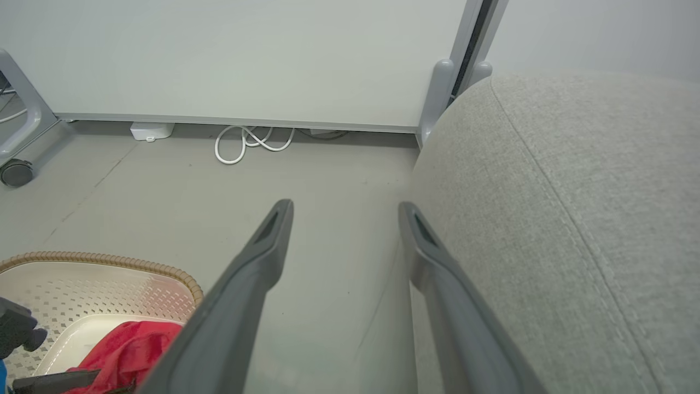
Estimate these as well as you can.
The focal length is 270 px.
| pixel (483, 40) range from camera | 20.0 in |
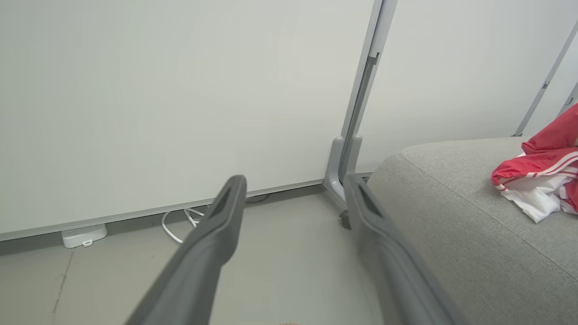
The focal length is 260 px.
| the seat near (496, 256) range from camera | 14.4 in |
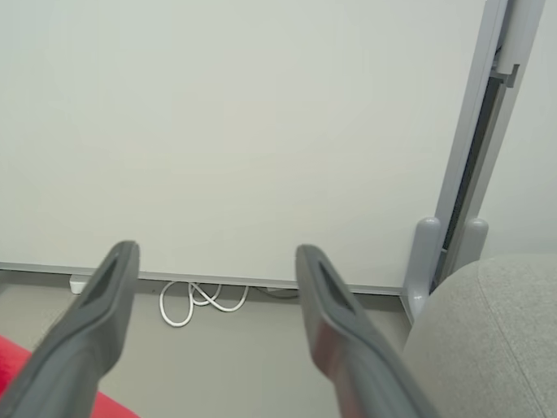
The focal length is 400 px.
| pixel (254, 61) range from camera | 25.3 in |
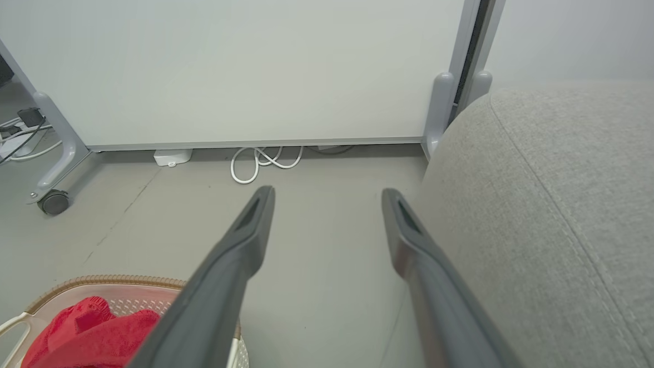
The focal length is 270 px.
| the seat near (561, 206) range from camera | 6.9 in |
